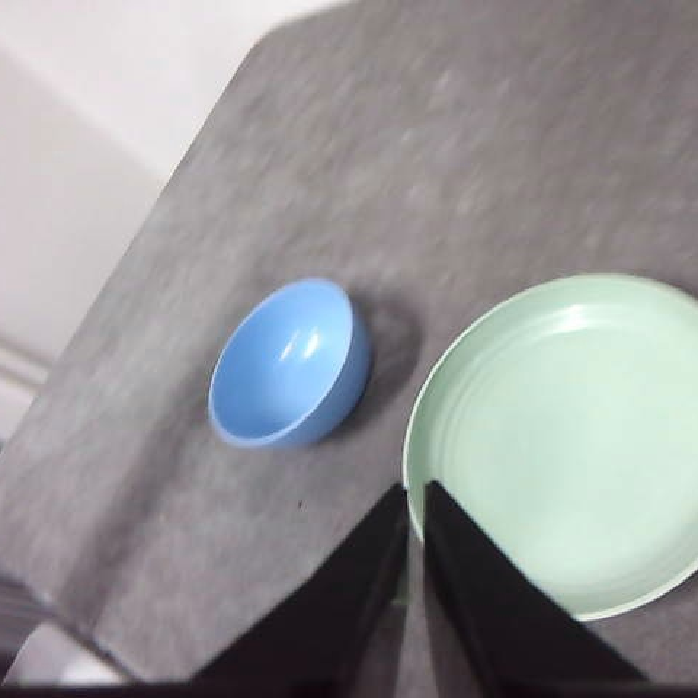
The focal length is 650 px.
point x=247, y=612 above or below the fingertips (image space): below
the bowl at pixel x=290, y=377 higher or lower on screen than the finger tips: higher
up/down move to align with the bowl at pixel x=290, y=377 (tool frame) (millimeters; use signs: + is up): -141
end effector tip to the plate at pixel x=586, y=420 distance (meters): 0.272
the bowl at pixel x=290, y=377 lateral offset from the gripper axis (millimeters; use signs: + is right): -99
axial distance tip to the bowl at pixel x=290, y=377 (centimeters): 37.9
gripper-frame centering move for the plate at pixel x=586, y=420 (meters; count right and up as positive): (0.099, -0.103)
